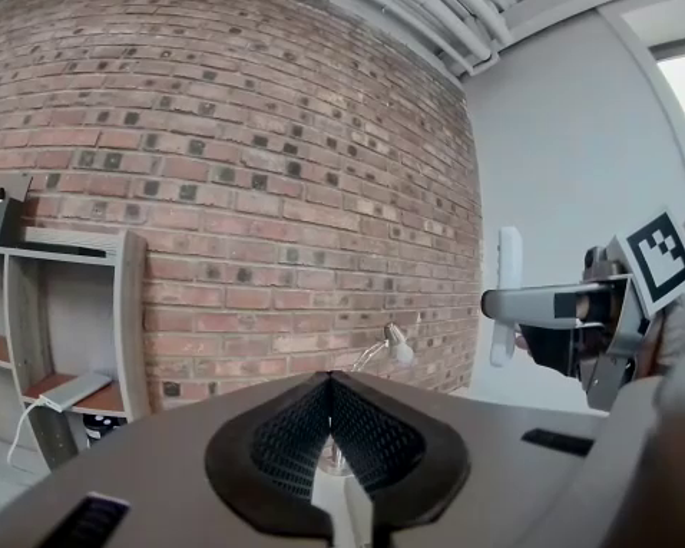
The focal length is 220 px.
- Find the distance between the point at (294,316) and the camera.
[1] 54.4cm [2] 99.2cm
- 1
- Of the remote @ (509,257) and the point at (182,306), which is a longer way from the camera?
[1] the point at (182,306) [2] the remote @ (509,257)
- 1
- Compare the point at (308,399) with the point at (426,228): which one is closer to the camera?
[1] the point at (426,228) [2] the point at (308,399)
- 2
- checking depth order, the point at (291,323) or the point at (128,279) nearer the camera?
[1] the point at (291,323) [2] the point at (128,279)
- 2
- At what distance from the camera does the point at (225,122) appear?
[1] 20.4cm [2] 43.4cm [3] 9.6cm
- 2
